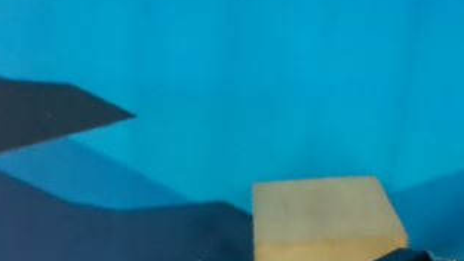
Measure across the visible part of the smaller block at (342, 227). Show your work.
True size ≈ 5.0 cm
Edges: (254, 232), (401, 225)
Size in pixels = √((401 − 254)² + (232 − 225)²) = 147 px
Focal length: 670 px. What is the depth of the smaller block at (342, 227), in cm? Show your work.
Distance from the camera = focal length × true size / size in pixels = 670 × 5.0 / 147 = 22.8 cm
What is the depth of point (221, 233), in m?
0.310
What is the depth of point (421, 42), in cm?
30.0
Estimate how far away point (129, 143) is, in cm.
29.5
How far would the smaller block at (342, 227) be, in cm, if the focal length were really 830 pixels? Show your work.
Distance from the camera = focal length × true size / size in pixels = 830 × 5.0 / 147 = 28.2 cm
